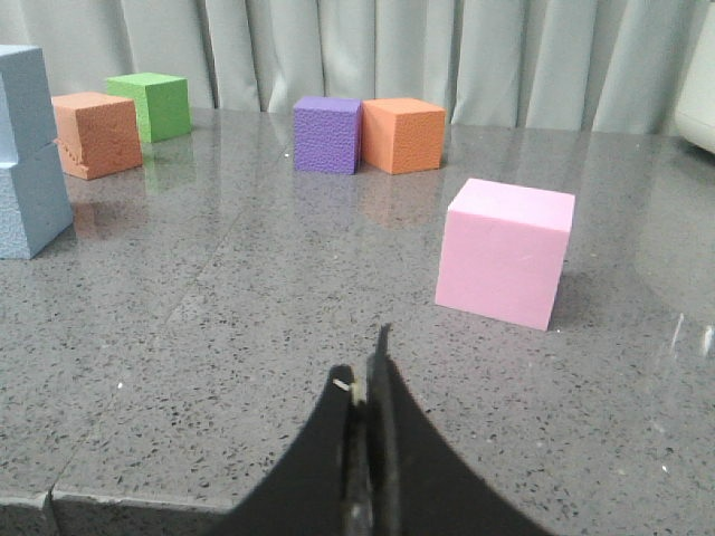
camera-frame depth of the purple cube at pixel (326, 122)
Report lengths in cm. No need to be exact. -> 51 cm.
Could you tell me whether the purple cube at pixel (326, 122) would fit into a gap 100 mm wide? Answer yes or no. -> Yes.
